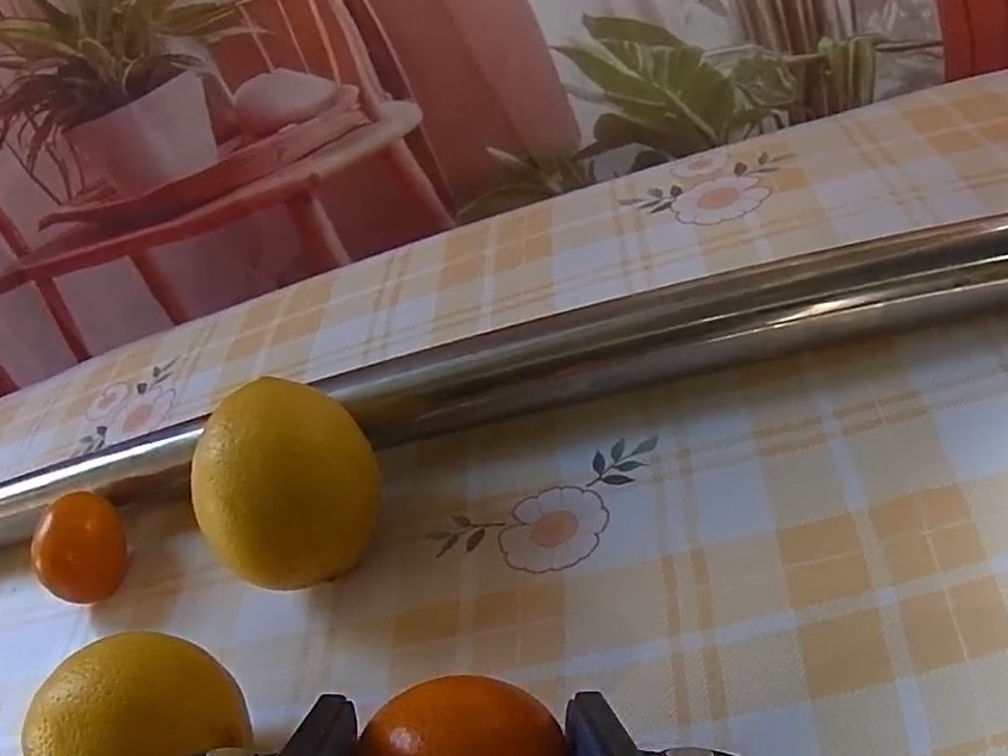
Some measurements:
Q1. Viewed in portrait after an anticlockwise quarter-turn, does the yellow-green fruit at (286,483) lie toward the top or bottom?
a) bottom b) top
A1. a

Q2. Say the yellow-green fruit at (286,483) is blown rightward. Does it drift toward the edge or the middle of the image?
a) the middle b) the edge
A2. a

